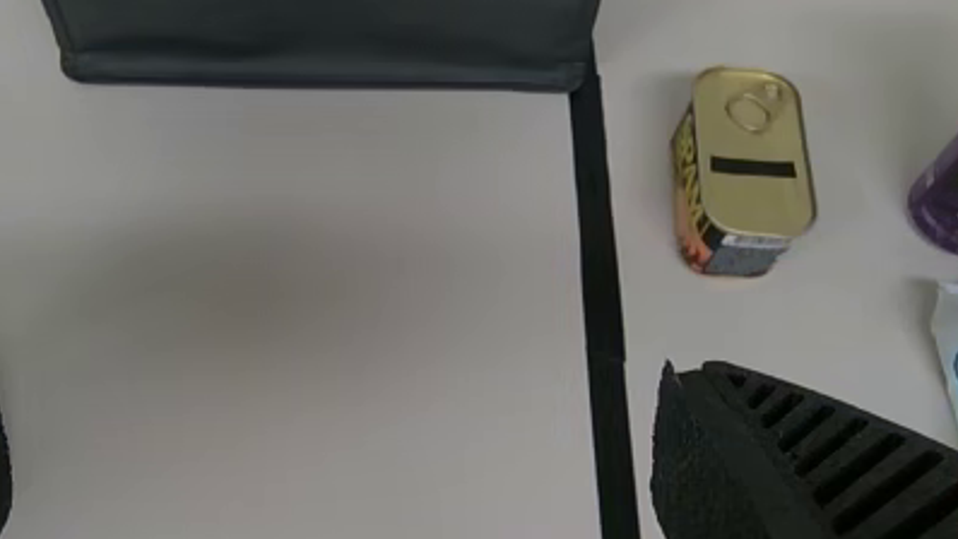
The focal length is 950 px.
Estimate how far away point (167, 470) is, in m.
0.443
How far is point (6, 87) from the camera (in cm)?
53.2
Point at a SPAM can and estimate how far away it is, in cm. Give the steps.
Pixel: (742, 152)
Edge pixels: (739, 69), (747, 276)
Span in the image = sqrt((747 - 739)^2 + (276 - 69)^2) = 207 px
Actual span: about 10.8 cm
Depth = focal length * actual span / span in the image = 950 * 10.8 / 207 = 49.6 cm
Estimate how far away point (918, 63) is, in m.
0.558
